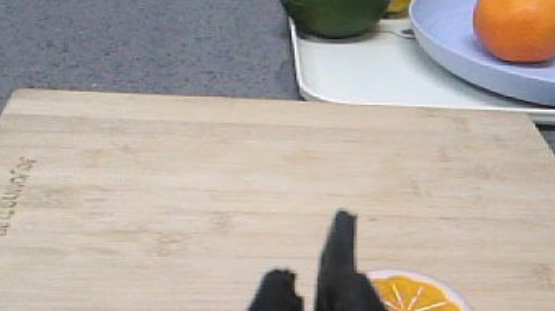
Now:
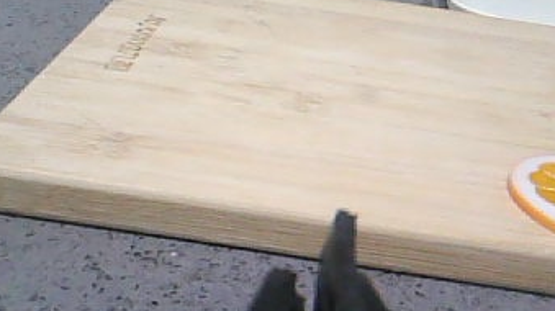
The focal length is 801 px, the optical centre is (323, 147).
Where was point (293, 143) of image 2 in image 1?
[157, 294]
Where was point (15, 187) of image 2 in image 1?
out of view
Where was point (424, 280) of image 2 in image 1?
out of view
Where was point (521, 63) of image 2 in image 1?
[357, 158]
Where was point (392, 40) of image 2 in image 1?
[244, 150]
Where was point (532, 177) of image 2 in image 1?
hidden
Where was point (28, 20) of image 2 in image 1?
out of view
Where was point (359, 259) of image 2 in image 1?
out of view
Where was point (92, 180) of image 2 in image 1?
out of view
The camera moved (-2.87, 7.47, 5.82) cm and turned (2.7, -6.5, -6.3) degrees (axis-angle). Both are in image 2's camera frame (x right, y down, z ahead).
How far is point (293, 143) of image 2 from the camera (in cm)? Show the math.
Same point in image 1: (157, 294)
Lens distortion: small
Without the rotation = (157, 294) rotated by (-2.7, 6.5, 6.3) degrees = (232, 316)
Shift in y = 316 - 143 = 173 px
Pixels from centre = 316 - 147 = 169 px
Depth = (focal length * move down - pixels from centre * move ahead) / shift = (801 * 7.47 - 169 * 5.82) / 173 = (5983.47 - 983.58) / 173 = 4999.89 / 173 = 28.9 cm
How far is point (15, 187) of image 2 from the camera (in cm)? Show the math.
Same point in image 1: out of view, so can't triangulate
Depth ≈ 25.0 cm
